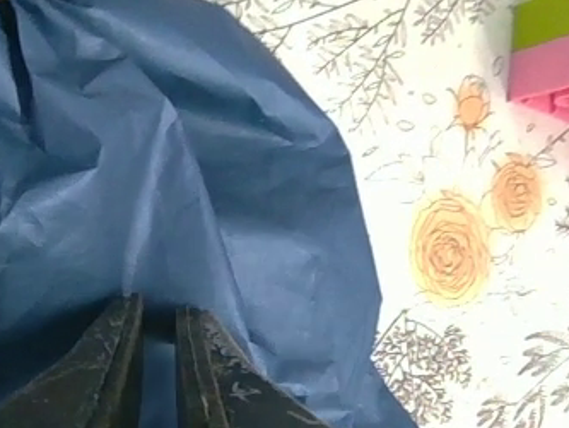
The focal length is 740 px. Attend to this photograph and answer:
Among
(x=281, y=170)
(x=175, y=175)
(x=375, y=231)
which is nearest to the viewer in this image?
(x=175, y=175)

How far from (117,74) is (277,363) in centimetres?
7.0

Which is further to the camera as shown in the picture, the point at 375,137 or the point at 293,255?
the point at 375,137

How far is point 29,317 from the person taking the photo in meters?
0.126

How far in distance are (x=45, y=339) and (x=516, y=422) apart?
0.205 m

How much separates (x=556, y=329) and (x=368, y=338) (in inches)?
5.98

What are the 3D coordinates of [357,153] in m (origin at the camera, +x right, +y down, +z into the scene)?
(0.023, -0.020, 0.246)

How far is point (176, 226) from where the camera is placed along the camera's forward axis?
0.144 meters

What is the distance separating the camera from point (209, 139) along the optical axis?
0.155m

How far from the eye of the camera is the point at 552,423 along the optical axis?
29.2cm

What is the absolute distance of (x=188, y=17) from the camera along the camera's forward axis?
156 mm

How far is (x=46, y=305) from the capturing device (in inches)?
5.03

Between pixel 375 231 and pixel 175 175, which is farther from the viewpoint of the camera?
pixel 375 231

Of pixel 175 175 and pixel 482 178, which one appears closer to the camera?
pixel 175 175

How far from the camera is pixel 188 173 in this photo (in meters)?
0.145

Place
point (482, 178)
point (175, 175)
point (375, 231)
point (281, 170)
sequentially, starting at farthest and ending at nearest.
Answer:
point (482, 178) > point (375, 231) > point (281, 170) > point (175, 175)

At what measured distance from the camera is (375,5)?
25.5 centimetres

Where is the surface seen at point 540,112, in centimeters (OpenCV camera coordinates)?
(9.7, -3.9, 30.1)

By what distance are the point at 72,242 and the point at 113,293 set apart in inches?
0.55

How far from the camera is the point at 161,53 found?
148 millimetres

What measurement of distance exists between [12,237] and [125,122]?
32mm

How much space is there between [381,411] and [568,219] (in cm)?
12.5

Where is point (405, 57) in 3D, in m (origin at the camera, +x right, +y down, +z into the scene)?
(0.040, -0.053, 0.262)
